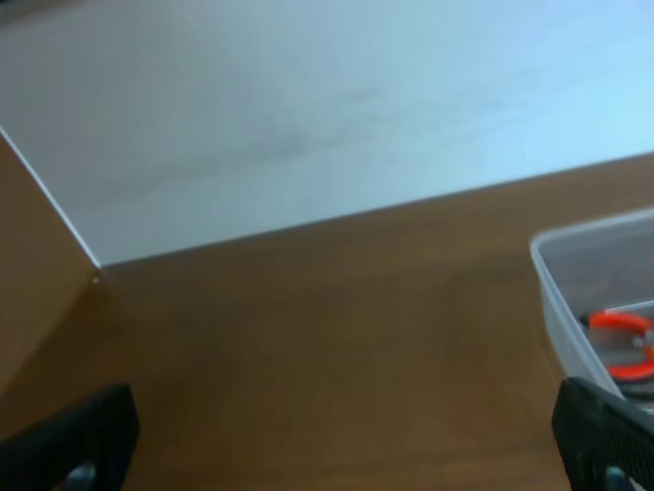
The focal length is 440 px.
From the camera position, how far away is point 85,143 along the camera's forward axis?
0.65 metres

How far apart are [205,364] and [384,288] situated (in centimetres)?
22.1

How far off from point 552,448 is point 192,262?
1.781ft

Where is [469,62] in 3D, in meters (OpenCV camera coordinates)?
(0.173, -0.222, 0.527)

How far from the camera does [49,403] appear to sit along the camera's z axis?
53.6cm

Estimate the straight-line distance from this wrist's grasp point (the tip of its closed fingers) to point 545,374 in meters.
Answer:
0.33

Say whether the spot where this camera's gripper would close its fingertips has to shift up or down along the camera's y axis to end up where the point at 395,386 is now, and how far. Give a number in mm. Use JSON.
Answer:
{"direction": "down", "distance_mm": 95}

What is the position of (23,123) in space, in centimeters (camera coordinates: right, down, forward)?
(-42.3, -17.0, 63.6)

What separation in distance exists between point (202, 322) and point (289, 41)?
36.1 centimetres

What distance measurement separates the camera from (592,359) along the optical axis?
0.25 metres

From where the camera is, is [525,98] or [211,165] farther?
[211,165]

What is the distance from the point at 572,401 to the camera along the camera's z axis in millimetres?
86

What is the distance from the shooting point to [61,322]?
0.67 m

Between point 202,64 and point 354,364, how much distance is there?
41.0 cm

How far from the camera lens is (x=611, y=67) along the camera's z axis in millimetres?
514

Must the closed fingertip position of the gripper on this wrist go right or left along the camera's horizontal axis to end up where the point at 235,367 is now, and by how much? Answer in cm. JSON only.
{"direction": "left", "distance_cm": 10.3}

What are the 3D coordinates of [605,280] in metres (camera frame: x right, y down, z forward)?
(0.230, 0.029, 0.351)

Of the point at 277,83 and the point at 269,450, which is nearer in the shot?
the point at 269,450

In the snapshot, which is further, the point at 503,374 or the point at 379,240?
the point at 379,240

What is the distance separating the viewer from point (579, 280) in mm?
352

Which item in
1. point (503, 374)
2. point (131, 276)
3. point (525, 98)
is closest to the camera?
point (503, 374)

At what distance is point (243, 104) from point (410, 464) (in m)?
0.47

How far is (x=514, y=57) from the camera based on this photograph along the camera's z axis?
1.702ft

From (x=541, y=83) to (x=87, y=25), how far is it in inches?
22.04

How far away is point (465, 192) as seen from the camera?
616mm

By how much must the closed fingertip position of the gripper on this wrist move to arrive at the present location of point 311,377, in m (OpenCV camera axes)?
(-0.019, 0.097, 0.346)

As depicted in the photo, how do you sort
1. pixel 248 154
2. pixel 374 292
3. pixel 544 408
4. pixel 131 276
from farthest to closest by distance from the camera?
pixel 131 276 > pixel 248 154 > pixel 374 292 > pixel 544 408
